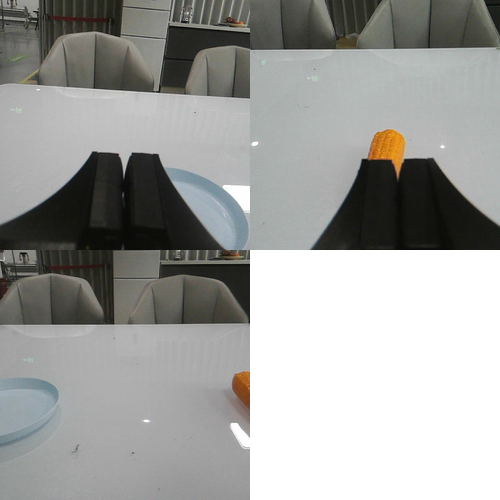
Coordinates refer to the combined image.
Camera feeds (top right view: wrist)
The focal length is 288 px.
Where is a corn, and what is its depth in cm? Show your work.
Location: (387, 145)
Opposite edges: (370, 147), (403, 156)
Size in the image = √((403 − 370)² + (156 − 147)²) = 34 px
Actual size ≈ 4.4 cm
Depth = focal length × actual size / size in the image = 288 × 4.4 / 34 = 37.3 cm
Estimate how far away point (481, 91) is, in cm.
59.6
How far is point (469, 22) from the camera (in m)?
0.95
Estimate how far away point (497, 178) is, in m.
0.36
